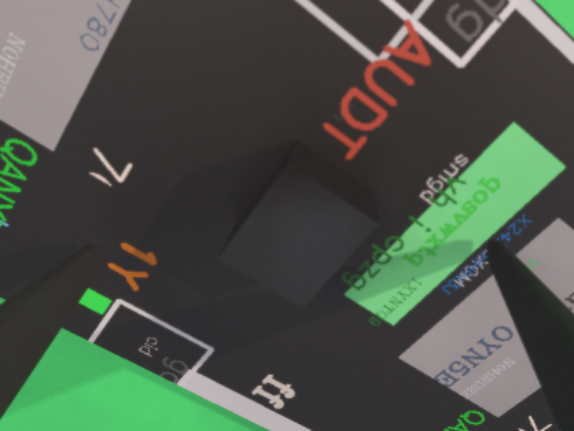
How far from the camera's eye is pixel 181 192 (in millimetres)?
117

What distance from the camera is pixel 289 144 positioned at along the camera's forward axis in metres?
0.105

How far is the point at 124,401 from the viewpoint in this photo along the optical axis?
7.26 inches

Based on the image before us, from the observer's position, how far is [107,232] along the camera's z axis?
0.128 meters

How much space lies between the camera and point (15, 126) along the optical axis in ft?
0.375

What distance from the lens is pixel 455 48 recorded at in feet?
0.283

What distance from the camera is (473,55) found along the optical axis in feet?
0.284

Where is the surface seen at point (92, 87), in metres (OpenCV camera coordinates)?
(-0.047, -0.033, 0.105)

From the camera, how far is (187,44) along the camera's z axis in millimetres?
96
